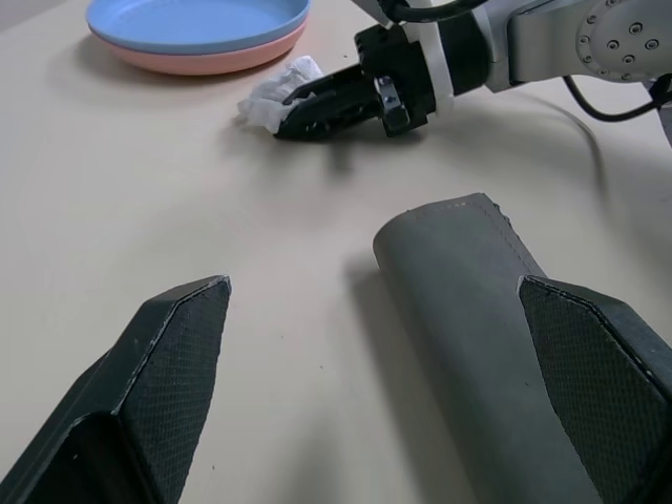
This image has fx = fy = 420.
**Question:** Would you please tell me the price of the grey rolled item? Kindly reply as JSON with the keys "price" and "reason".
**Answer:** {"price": null, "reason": "The price cannot be determined from the photo."}

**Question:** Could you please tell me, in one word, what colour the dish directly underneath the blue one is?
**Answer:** Pink

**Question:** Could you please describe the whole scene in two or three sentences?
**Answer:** A pale tabletop holds a blue dish stacked on a pink one, along with a grey rolled or folded item. A robot arm reaches in from the upper right, with its black gripper at a crumpled white tissue or cloth. The dark, textured fingers of the camera's own gripper are visible at the lower left and right.

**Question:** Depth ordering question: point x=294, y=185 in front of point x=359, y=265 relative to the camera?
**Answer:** No.

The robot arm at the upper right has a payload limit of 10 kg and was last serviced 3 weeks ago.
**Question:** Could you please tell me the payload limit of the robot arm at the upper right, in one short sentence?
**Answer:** Its payload limit is 10 kg.

